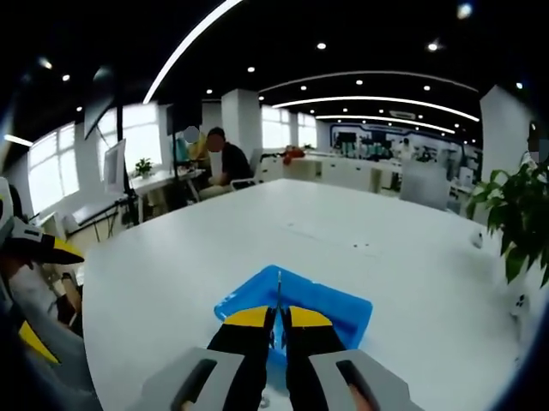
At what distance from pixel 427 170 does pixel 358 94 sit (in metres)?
3.75

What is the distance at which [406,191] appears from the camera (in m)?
1.14

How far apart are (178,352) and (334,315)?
0.745 feet

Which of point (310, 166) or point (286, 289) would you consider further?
point (310, 166)

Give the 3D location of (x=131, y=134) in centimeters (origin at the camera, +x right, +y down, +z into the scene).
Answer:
(-321.5, -186.5, 272.8)

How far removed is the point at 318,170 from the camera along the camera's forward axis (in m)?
3.92

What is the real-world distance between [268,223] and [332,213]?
227 mm

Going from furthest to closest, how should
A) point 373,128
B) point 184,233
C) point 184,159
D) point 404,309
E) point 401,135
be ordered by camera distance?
point 373,128, point 401,135, point 184,159, point 184,233, point 404,309

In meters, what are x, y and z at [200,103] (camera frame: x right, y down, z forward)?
(-0.729, -1.106, 1.362)

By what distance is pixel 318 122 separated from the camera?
17.614 feet

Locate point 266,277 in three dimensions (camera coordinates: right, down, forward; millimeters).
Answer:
(-16, 91, 267)

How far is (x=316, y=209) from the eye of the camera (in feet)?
2.13

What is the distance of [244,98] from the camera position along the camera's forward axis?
3334 mm

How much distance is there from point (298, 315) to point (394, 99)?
16.457 ft

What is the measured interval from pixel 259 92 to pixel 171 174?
312.6 centimetres

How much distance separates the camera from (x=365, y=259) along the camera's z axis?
1.176 ft

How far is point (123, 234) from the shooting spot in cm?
49.7

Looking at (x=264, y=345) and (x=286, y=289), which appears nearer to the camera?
(x=264, y=345)

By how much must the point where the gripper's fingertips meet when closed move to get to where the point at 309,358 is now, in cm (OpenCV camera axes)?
(0.8, -1.1, -7.5)

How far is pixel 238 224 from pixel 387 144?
555.2 centimetres

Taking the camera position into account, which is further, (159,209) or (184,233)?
(159,209)

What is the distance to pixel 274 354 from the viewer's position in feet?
0.52

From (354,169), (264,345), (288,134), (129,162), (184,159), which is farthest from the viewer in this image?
(288,134)

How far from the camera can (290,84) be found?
3475mm

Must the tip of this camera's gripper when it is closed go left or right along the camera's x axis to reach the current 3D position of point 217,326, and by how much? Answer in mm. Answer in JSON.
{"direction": "left", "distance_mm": 91}

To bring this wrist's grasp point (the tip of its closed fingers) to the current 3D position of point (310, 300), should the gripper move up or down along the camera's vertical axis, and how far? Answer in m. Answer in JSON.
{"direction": "down", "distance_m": 0.058}

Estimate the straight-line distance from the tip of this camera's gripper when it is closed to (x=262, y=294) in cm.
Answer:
15.1
